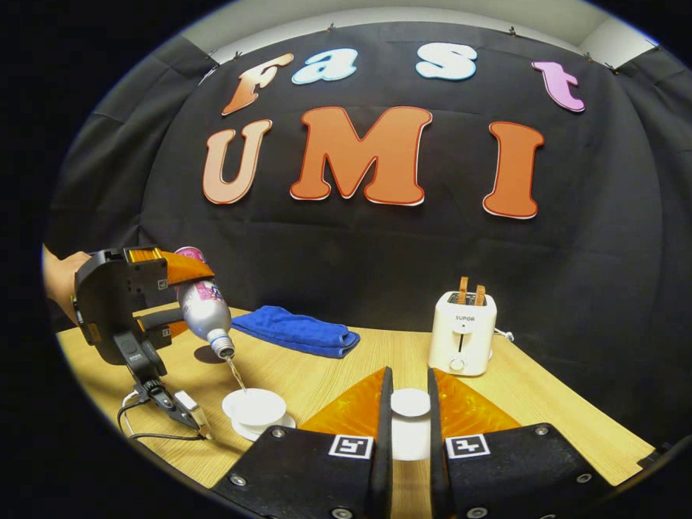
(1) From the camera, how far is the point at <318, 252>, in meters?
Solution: 0.712 meters
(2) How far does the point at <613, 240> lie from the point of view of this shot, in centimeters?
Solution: 37.4 centimeters
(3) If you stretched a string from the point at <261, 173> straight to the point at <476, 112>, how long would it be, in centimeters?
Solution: 66.2 centimeters
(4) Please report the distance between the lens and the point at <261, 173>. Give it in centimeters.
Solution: 71.7 centimeters
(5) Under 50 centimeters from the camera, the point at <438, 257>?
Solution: no
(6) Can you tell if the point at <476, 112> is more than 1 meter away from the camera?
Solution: no
